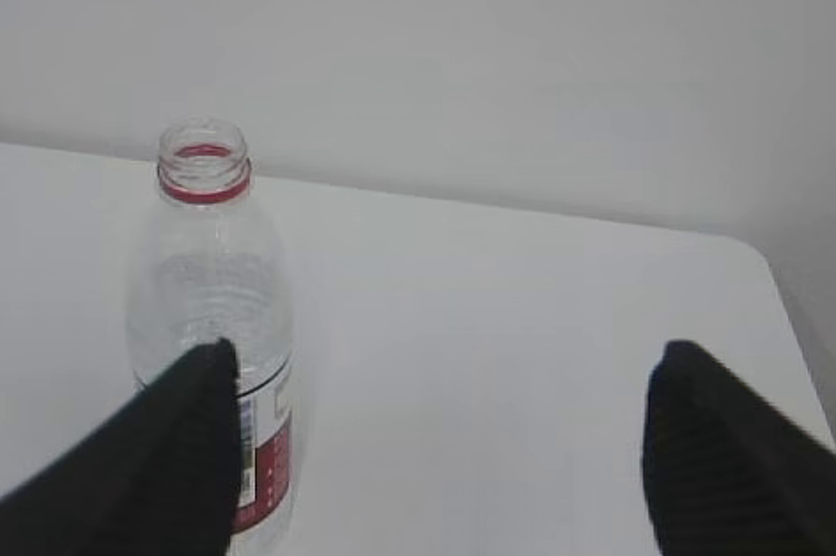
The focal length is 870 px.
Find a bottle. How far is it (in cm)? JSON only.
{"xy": [215, 282], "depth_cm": 31.1}
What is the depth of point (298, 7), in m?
0.574
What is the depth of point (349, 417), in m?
0.480
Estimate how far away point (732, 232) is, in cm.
67.1
